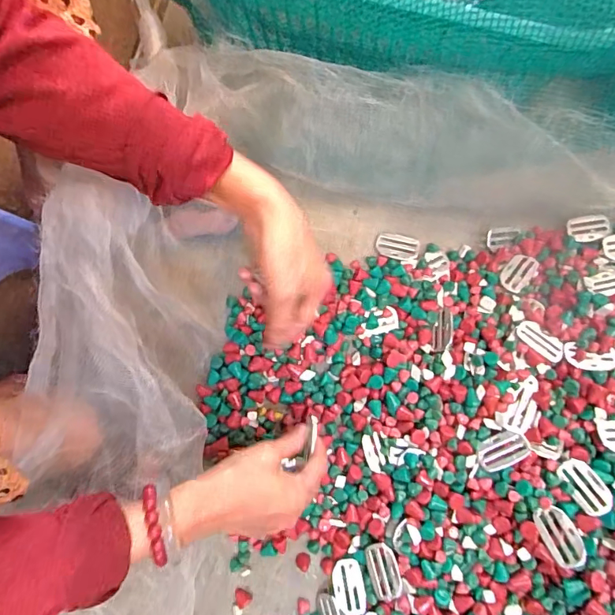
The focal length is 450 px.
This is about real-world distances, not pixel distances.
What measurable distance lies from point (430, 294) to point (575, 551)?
25.4 cm

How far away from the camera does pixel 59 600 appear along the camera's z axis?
29.0cm

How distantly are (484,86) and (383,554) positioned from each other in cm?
42.6

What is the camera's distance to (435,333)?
1.539ft

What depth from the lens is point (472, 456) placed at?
0.423 m

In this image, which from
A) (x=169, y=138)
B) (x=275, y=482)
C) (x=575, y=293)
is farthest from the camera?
(x=575, y=293)

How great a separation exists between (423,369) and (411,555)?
170 mm

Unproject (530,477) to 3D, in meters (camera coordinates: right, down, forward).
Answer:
(0.199, 0.152, 0.406)

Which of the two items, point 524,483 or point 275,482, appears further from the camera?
point 524,483

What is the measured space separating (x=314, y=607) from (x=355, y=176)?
1.358 ft

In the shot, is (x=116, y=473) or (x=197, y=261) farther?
(x=197, y=261)

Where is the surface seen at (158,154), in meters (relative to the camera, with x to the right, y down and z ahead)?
(-0.098, -0.102, 0.301)

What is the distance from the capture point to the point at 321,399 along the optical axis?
0.463 meters

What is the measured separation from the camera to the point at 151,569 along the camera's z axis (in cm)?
38.2

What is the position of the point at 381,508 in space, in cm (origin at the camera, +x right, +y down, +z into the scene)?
(7.0, 18.9, 42.9)

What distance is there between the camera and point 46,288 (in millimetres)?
354

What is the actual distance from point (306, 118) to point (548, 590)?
1.497 feet

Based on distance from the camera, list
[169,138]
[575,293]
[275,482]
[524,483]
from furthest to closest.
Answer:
[575,293], [524,483], [275,482], [169,138]

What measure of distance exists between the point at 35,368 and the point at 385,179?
340 mm

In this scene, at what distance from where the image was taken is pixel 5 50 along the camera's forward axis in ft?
0.812

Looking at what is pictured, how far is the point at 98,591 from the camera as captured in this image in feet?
1.002

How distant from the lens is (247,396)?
462 mm

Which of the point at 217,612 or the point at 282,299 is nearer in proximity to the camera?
the point at 282,299
